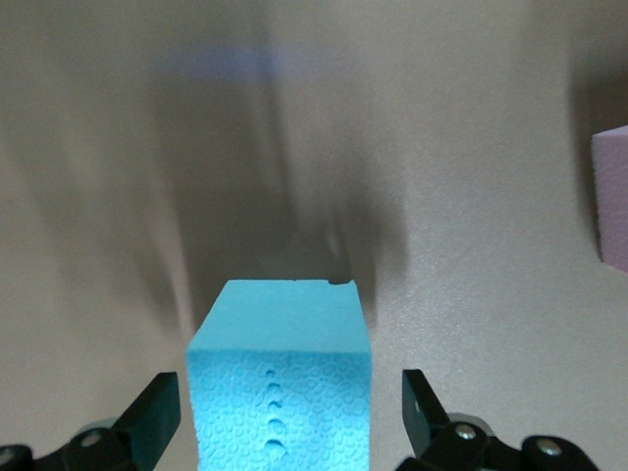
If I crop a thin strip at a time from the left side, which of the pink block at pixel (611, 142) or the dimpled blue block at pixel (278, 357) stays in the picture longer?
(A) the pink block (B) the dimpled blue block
(A)
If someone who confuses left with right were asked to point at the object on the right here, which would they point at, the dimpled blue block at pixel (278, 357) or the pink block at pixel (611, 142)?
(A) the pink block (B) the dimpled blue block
(B)
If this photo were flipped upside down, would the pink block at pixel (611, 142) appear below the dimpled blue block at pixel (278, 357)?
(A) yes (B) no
(A)
